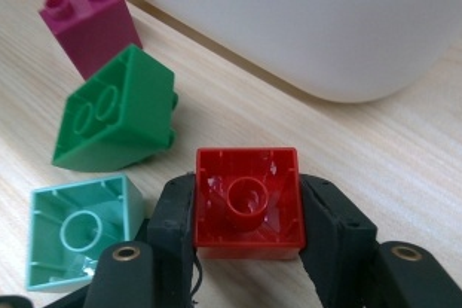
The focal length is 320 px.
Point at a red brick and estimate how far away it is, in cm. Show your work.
Pixel: (247, 195)
Edge pixels: (248, 148), (248, 256)
Span in the image = 256 - 148 = 108 px
Real span ~ 3.0 cm
Depth = focal length * real span / span in the image = 320 * 3.0 / 108 = 8.9 cm
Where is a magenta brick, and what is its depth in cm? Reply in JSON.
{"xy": [89, 26], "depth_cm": 12.9}
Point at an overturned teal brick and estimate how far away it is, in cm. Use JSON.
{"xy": [82, 234], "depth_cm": 10.4}
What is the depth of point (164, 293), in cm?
7.3
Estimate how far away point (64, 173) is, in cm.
13.2
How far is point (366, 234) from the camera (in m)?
0.067
